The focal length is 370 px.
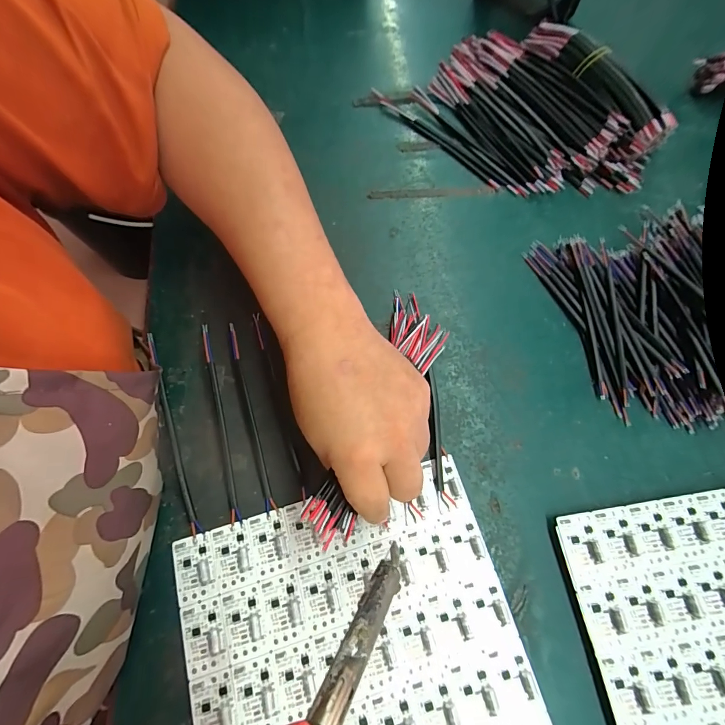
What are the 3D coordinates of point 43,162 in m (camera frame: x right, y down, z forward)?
(-0.162, -0.101, 0.188)

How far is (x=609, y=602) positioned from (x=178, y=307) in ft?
1.251

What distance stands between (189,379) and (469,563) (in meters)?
0.245

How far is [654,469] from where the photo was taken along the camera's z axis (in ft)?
0.908

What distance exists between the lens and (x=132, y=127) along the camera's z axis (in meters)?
0.211

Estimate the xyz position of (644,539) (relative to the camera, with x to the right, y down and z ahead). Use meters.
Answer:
(0.194, 0.121, 0.253)

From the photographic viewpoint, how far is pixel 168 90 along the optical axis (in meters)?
0.212

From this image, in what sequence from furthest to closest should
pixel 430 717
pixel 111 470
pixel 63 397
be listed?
1. pixel 430 717
2. pixel 111 470
3. pixel 63 397

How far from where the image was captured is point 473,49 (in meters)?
0.409

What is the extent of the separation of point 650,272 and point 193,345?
0.385m

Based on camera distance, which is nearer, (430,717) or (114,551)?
(114,551)

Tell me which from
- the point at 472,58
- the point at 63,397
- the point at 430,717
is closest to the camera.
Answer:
the point at 63,397

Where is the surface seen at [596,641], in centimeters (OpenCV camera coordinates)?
(14.7, 17.5, 23.2)

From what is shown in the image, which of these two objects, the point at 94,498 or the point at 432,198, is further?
the point at 432,198

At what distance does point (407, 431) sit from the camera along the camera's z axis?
206mm

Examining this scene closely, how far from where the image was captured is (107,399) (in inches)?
7.45

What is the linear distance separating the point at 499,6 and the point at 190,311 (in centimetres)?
55.4

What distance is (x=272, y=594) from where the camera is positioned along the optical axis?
241mm

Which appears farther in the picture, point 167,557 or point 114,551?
point 167,557

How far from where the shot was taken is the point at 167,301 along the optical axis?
1.022 ft

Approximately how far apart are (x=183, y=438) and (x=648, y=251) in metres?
0.404

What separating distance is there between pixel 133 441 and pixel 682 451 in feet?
1.245

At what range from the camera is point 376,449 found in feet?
0.646
